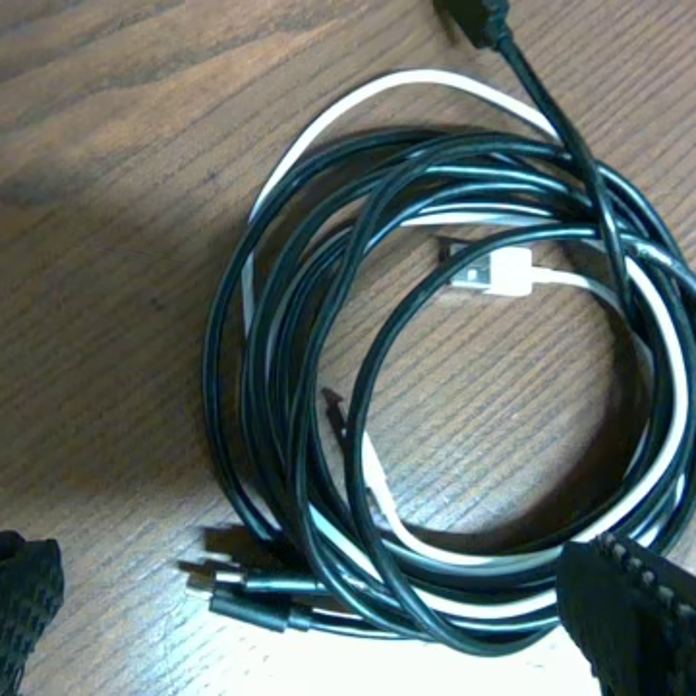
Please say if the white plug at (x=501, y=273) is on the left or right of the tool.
right
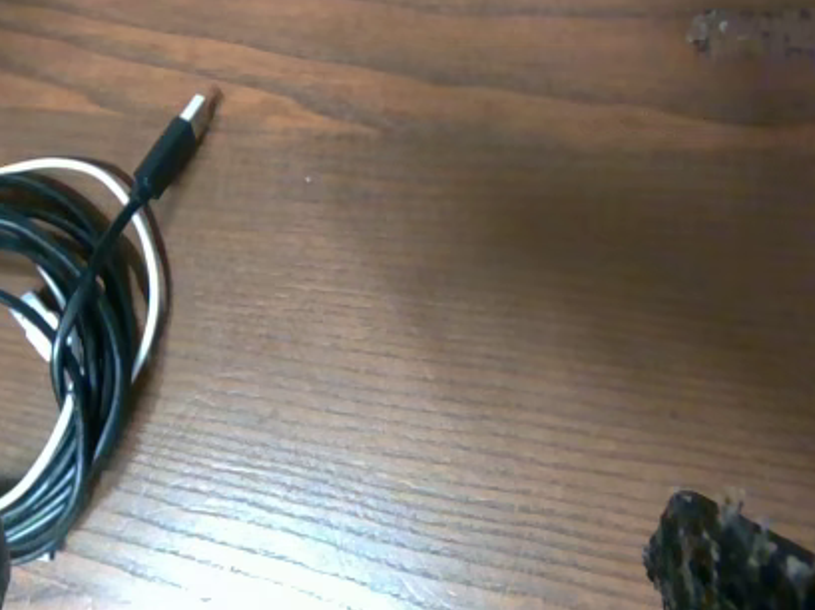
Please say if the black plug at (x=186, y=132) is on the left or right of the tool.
left
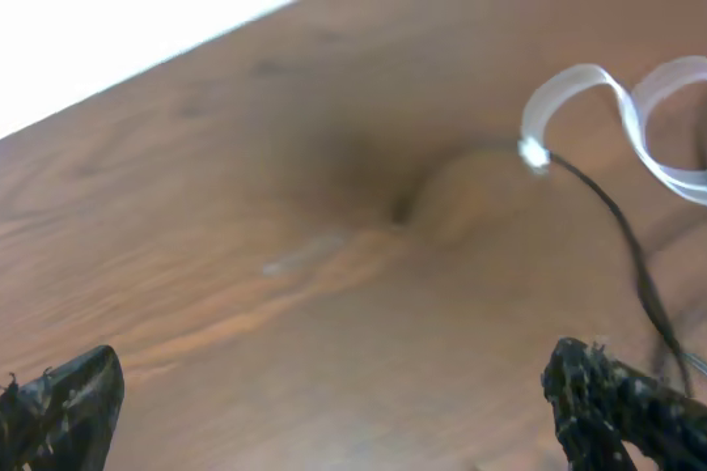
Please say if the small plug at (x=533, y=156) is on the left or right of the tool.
right
